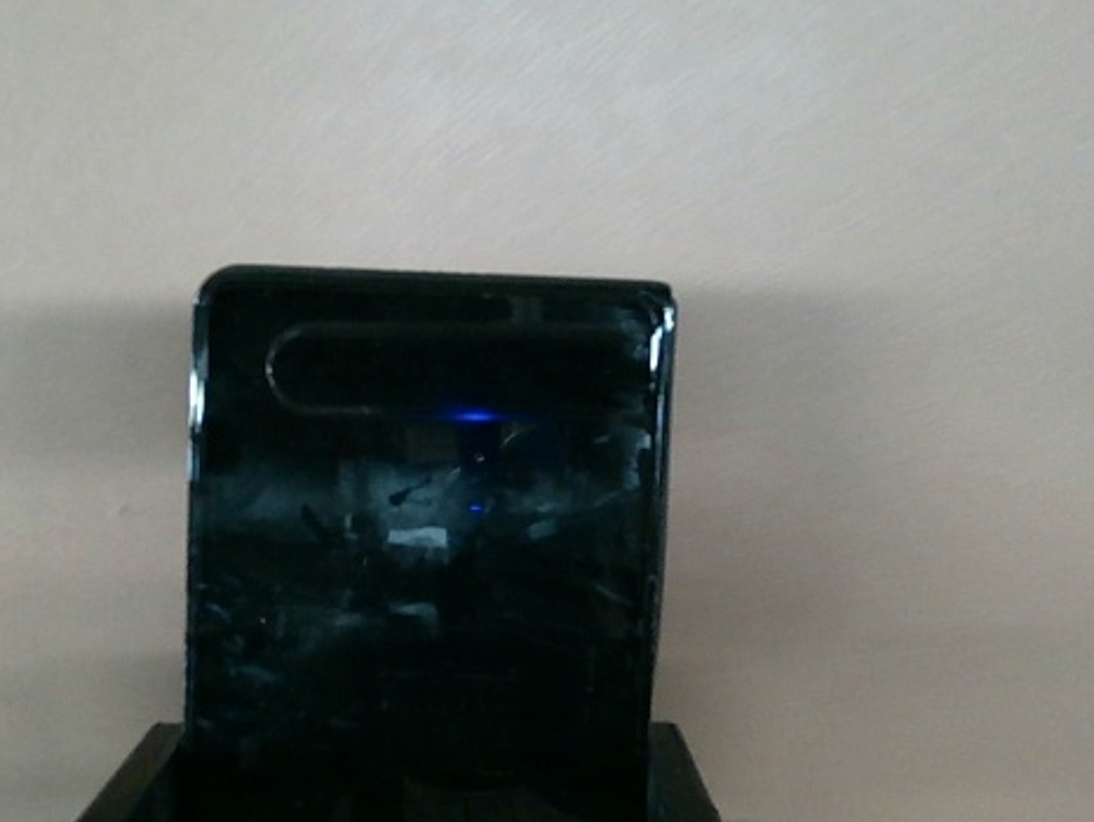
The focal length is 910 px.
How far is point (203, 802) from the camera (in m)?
0.13
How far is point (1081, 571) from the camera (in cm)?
18.5
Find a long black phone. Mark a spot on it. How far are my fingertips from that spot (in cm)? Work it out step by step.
Where the fingertips would meet: at (412, 758), depth ≈ 16.4 cm
Long black phone: at (428, 452), depth ≈ 12.8 cm
Ahead = object depth − fingertip depth = 12.8 − 16.4 = -3.6 cm
Right of the fingertips ≈ 0.4 cm
Down from the fingertips ≈ -5.7 cm
Total distance = √(ahead² + right² + down²) = √((-3.6)² + 0.4² + (-5.7)²) = 6.8 cm
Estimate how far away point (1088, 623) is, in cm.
18.8
